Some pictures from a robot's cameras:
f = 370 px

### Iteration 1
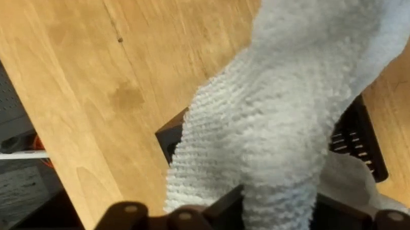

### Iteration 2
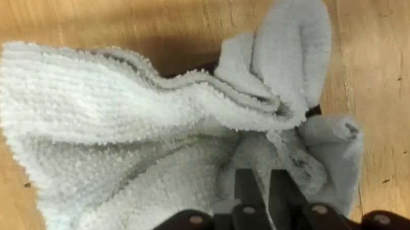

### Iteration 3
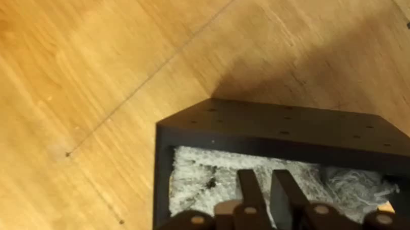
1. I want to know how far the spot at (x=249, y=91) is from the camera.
31.3 cm
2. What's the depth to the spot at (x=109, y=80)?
34.2 cm
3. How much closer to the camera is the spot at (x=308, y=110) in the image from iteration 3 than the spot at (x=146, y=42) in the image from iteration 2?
4.3 cm
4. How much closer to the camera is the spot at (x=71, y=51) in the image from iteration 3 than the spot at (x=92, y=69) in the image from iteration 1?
6.1 cm
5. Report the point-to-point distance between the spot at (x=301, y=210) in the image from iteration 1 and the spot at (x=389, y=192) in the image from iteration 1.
27.2 cm
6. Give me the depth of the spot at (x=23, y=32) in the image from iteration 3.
35.5 cm
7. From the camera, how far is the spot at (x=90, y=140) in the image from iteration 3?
35.8 cm
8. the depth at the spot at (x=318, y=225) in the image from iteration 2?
11.6 cm
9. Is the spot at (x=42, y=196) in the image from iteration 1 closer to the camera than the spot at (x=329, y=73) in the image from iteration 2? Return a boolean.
false
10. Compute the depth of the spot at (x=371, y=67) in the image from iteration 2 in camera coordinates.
32.6 cm
